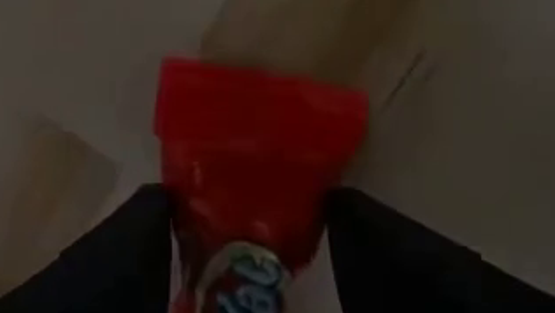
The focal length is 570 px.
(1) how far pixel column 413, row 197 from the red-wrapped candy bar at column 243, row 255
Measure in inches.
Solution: about 1.5 in
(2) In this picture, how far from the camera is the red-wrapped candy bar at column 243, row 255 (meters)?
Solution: about 0.097 m
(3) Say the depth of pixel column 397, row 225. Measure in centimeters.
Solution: about 9.1 cm
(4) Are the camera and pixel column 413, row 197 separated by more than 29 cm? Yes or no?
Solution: no
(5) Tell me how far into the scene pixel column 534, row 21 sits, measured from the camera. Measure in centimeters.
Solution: about 10.3 cm
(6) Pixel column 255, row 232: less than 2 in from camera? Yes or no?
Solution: no
